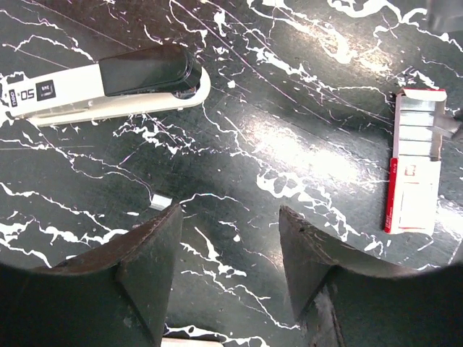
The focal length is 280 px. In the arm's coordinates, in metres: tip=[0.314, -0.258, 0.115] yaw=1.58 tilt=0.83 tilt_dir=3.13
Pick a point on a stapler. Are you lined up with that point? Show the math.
Stapler: at (161, 77)
Where the gripper would land if lowered vertically: (226, 193)
Gap right in the picture ≈ -0.045 m
Gap up in the picture ≈ 0.082 m
Picture right, in the arm's axes = (cos(yaw), sin(yaw)) = (cos(1.58), sin(1.58)) = (-0.009, 1.000)
Picture up, in the arm's axes = (-sin(yaw), cos(yaw)) = (-1.000, -0.009)
Move = gap right · picture right + gap up · picture up = -0.045 · (-0.009, 1.000) + 0.082 · (-1.000, -0.009) = (-0.082, -0.046) m
Target = tip + move = (0.314, -0.258) + (-0.082, -0.046) = (0.232, -0.304) m
Distance to move = √((-0.082)² + (-0.046)²) = 0.094 m
Lined up (within 0.02 m)? 0.094 ≥ 0.02, so no
